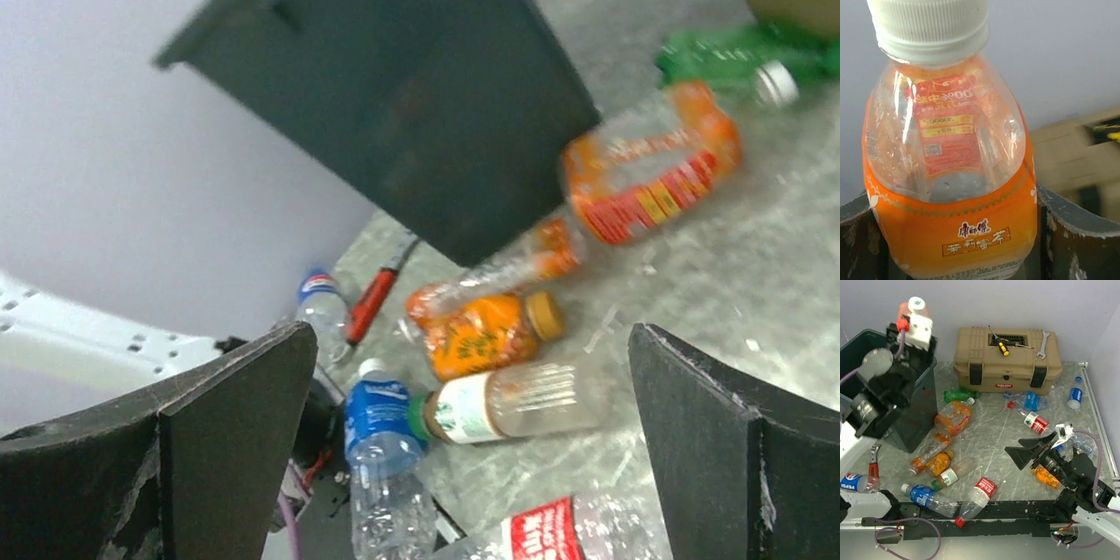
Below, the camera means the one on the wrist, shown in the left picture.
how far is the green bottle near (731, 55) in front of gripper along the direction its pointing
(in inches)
Approx. 14.0 inches.
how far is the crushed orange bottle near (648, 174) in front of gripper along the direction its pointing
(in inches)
Approx. 10.3 inches.
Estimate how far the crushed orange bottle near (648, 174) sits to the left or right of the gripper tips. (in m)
0.131 meters right or so.
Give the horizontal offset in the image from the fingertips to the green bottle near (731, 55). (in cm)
Maybe 20.8 centimeters right.
